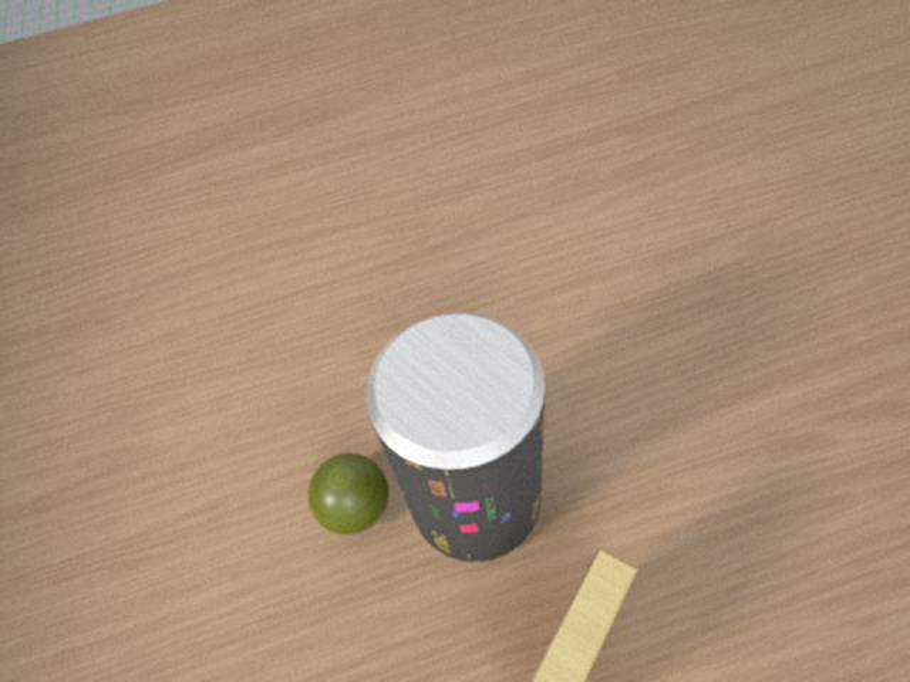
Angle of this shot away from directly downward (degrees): 34
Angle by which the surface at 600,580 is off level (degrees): 0
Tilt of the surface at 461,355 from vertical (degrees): 90
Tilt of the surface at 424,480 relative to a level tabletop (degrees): 90
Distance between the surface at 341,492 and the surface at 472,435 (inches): 4.2
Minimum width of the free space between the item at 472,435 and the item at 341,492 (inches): 0.4
